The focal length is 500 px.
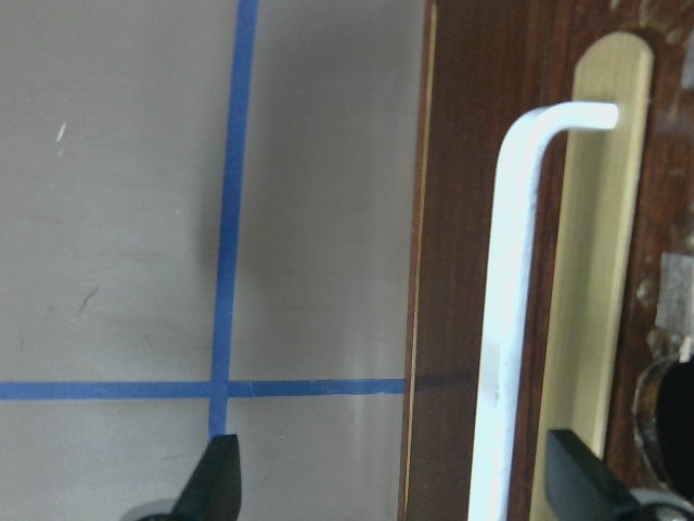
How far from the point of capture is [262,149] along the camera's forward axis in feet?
0.907

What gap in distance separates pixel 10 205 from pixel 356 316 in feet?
0.630

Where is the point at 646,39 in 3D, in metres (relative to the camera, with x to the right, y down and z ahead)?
(0.084, -0.063, 0.142)

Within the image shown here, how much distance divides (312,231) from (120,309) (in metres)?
0.113

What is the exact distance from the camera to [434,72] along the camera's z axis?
277mm

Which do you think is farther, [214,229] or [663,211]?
[214,229]

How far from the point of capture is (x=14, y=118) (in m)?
0.242

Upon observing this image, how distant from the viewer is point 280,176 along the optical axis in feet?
0.924

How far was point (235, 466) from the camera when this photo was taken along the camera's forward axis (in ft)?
0.462

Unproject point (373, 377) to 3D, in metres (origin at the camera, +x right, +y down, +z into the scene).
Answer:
(0.015, 0.073, 0.318)

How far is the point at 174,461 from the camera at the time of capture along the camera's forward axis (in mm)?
293

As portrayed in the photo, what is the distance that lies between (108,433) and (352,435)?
14.3cm

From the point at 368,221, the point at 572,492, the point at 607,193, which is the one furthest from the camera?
the point at 368,221

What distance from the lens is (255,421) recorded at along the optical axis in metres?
0.302

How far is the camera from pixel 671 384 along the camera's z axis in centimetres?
13.9

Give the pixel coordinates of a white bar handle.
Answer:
(510,325)

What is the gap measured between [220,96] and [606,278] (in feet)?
0.680

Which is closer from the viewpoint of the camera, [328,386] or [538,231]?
[538,231]
